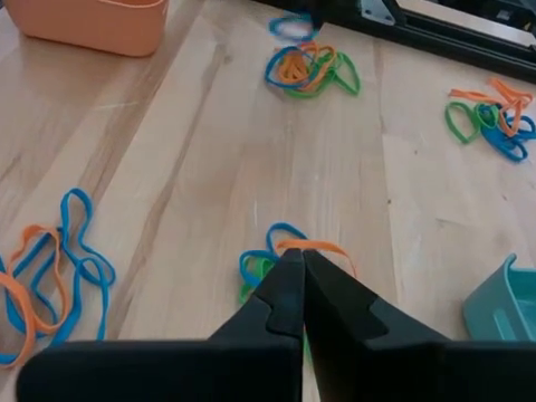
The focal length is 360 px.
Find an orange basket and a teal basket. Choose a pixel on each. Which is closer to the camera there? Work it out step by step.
Orange basket: pixel (111, 26), depth ≈ 33.5 cm
Teal basket: pixel (532, 305), depth ≈ 29.4 cm
Compare the depths: 29.4 < 33.5
Answer: teal basket
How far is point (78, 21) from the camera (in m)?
0.326
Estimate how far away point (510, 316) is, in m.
0.225
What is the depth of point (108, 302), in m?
0.228
